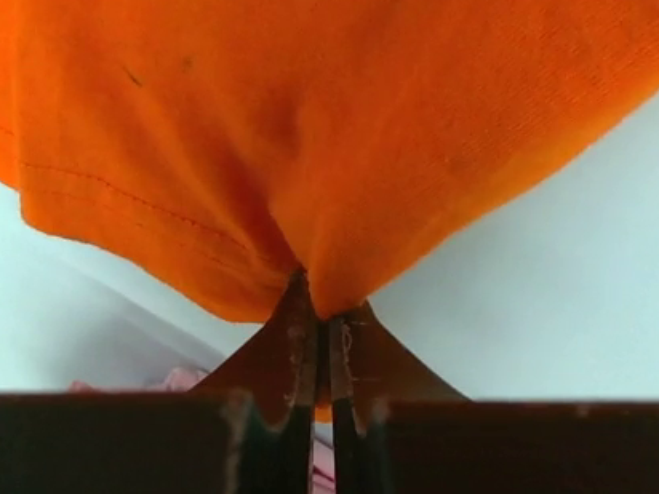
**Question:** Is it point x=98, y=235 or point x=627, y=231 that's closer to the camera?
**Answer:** Point x=627, y=231

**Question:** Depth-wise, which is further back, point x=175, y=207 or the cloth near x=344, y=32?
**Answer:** Point x=175, y=207

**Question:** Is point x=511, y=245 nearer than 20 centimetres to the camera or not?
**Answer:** Yes

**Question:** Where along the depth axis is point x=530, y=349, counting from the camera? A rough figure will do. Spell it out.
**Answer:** Fifteen centimetres

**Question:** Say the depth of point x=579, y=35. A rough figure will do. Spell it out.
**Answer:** Nine centimetres

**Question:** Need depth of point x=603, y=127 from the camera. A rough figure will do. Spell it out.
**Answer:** Ten centimetres

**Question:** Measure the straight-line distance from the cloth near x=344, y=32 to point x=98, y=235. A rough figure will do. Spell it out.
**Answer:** Nine centimetres

